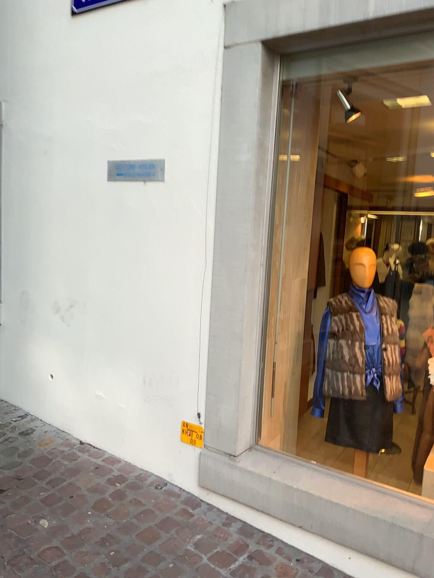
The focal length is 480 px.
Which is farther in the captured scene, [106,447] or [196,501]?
[106,447]

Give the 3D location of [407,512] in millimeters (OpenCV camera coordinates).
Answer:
(739, 882, 1881)

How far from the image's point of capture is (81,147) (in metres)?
2.74

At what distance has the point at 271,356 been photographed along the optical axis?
8.42 feet

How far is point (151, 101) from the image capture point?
2445 mm

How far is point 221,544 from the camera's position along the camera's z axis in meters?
2.09

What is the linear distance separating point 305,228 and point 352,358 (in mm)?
796

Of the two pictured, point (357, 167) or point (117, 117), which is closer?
point (117, 117)

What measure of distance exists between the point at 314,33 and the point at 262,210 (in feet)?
2.47

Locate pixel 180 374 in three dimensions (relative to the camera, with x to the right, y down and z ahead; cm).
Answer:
(-19, 45, 247)

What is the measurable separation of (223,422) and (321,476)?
1.65ft

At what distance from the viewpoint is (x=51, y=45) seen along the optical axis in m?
2.79

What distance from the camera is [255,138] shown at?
215 centimetres

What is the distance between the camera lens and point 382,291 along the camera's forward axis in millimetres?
4230

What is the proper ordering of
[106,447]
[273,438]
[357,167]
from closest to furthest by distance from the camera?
[273,438] → [106,447] → [357,167]

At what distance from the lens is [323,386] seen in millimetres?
2658

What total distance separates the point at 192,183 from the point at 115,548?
65.4 inches

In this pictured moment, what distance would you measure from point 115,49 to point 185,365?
170 cm

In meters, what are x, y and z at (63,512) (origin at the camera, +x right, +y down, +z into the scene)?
(-0.71, 1.04, 2.21)

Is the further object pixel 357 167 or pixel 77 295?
pixel 357 167

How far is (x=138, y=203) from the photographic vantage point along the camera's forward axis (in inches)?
100

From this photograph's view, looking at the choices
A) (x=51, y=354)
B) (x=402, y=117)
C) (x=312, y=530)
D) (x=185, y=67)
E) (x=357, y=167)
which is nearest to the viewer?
(x=312, y=530)

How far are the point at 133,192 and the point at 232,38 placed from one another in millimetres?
892
